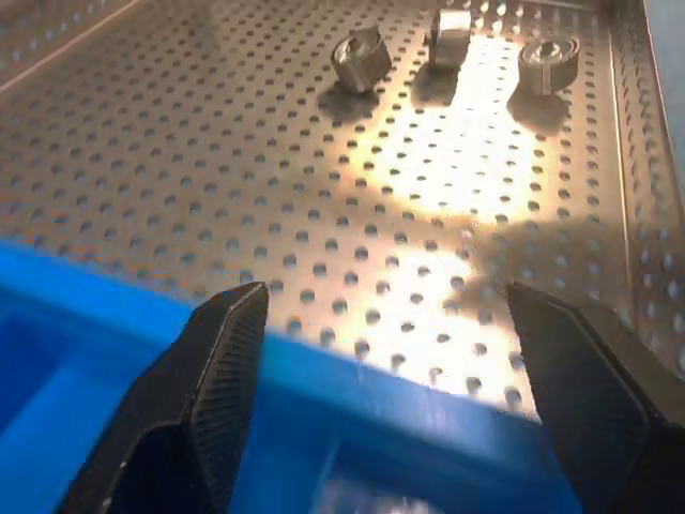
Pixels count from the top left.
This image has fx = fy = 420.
the ribbed silver metal roller @ (360, 58) breadth: 3 centimetres
sensor-to-ribbed silver metal roller @ (360, 58) distance: 26 centimetres
